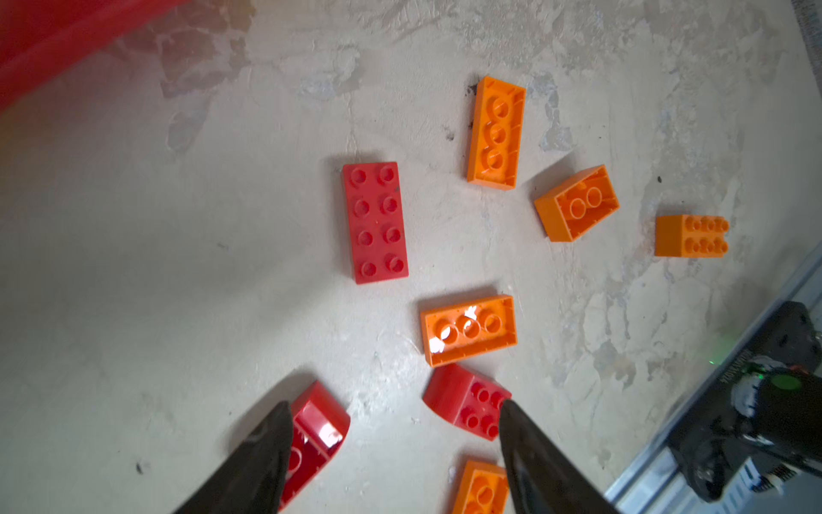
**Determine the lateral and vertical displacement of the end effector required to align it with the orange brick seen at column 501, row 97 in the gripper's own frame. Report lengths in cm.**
right by 6.8 cm, then up by 8.6 cm

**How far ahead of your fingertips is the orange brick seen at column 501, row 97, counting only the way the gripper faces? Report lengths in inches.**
5.7 in

